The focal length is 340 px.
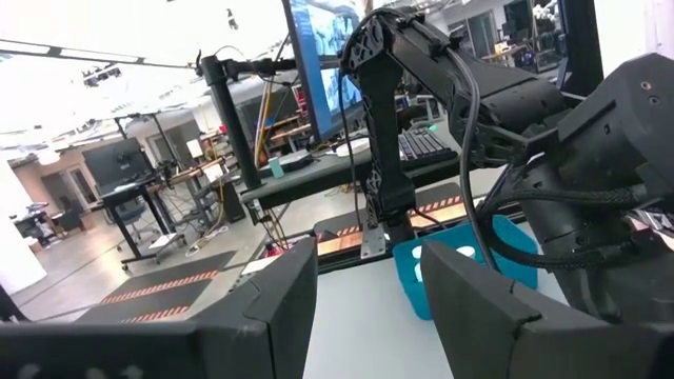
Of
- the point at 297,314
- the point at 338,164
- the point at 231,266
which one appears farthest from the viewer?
the point at 231,266

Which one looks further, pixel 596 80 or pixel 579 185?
pixel 596 80

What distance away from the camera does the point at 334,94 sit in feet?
2.684

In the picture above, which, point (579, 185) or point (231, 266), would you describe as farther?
point (231, 266)

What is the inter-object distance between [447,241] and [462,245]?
29 mm

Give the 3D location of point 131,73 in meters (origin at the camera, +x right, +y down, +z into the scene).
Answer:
(-2.742, -1.573, 4.430)

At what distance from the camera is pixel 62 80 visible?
14.061 ft

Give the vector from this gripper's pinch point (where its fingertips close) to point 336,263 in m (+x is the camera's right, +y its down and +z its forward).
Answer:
(-0.018, 0.133, 0.622)

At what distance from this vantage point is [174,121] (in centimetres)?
478.7

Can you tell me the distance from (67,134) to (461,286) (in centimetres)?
587.1

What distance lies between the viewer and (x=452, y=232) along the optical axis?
0.572 meters

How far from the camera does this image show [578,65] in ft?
1.872

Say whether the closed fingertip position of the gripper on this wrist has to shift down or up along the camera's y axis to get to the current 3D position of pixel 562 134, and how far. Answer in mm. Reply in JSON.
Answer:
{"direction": "up", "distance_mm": 57}

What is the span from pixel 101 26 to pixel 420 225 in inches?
194.88

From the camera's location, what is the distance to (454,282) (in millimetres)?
82

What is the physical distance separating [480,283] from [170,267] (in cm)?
423.0

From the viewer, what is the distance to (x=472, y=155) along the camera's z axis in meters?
0.267

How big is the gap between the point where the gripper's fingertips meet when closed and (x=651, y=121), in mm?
166

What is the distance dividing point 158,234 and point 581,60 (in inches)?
197.01

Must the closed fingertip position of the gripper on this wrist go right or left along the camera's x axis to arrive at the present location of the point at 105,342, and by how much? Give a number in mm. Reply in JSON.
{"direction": "left", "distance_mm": 35}

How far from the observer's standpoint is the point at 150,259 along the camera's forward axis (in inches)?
168.22

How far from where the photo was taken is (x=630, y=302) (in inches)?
7.95

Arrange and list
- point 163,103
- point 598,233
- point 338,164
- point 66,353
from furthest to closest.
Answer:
point 163,103
point 338,164
point 598,233
point 66,353

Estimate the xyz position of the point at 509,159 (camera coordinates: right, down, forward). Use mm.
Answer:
(124, -25, 249)

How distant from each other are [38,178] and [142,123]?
63.94 inches

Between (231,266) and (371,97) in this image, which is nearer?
(371,97)

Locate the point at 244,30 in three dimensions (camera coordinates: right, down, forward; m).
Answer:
(-1.180, -2.021, 4.202)
